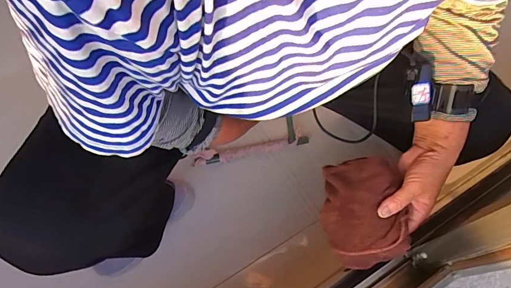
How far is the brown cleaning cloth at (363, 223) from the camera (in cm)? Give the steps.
Edges: (364, 157), (364, 269)
Real span ~ 15.2 cm
Apparent span = 269 - 157 = 112 px
Focal length ~ 360 px
Depth = focal length * real span / apparent span = 360 * 15.2 / 112 = 48.9 cm
